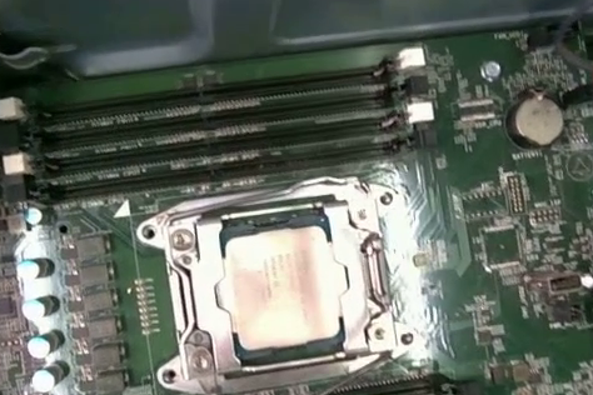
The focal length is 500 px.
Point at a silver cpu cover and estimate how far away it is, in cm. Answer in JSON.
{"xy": [283, 286], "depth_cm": 18.6}
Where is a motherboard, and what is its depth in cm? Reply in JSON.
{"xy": [364, 236], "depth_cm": 19.2}
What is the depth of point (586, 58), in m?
0.207
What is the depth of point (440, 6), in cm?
17.9
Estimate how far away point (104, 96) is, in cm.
19.2
